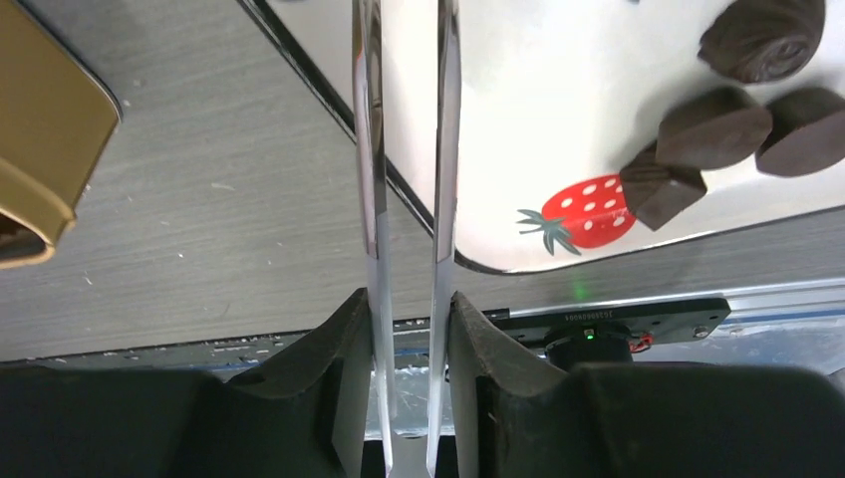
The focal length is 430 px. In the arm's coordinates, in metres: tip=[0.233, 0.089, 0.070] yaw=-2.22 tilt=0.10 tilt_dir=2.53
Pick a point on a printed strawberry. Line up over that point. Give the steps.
Printed strawberry: at (585, 219)
Spot straight below the gripper: (409, 190)
Gap right in the image ≈ 0.086 m
Gap up in the image ≈ -0.036 m
Image right, in the arm's axes = (cos(yaw), sin(yaw)) = (cos(-2.22), sin(-2.22)) = (-0.605, -0.797)
Image up, in the arm's axes = (-sin(yaw), cos(yaw)) = (0.797, -0.605)
Move = gap right × image right + gap up × image up = 0.086 × (-0.605, -0.797) + (-0.036) × (0.797, -0.605) = (-0.081, -0.047) m
Target = tip + move = (0.233, 0.089) + (-0.081, -0.047) = (0.152, 0.042) m
Length of the move = √((-0.081)² + (-0.047)²) = 0.094 m
Already lined up (within 0.02 m)? 0.094 ≥ 0.02, so no
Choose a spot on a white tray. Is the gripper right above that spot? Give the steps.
White tray: at (582, 69)
Spot straight below the gripper: (409, 190)
Gap right in the image ≈ 0.057 m
Gap up in the image ≈ 0.049 m
Image right, in the arm's axes = (cos(yaw), sin(yaw)) = (cos(-2.22), sin(-2.22)) = (-0.605, -0.797)
Image up, in the arm's axes = (-sin(yaw), cos(yaw)) = (0.797, -0.605)
Move = gap right × image right + gap up × image up = 0.057 × (-0.605, -0.797) + 0.049 × (0.797, -0.605) = (0.005, -0.075) m
Target = tip + move = (0.233, 0.089) + (0.005, -0.075) = (0.238, 0.014) m
Length of the move = √(0.005² + (-0.075)²) = 0.075 m
Lined up (within 0.02 m)? 0.075 ≥ 0.02, so no
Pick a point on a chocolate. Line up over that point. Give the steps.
Chocolate: at (761, 40)
Spot straight below the gripper: (409, 190)
Gap right in the image ≈ 0.100 m
Gap up in the image ≈ 0.067 m
Image right, in the arm's axes = (cos(yaw), sin(yaw)) = (cos(-2.22), sin(-2.22)) = (-0.605, -0.797)
Image up, in the arm's axes = (-sin(yaw), cos(yaw)) = (0.797, -0.605)
Move = gap right × image right + gap up × image up = 0.100 × (-0.605, -0.797) + 0.067 × (0.797, -0.605) = (-0.007, -0.120) m
Target = tip + move = (0.233, 0.089) + (-0.007, -0.120) = (0.226, -0.031) m
Length of the move = √((-0.007)² + (-0.120)²) = 0.120 m
Already lined up (within 0.02 m)? 0.120 ≥ 0.02, so no
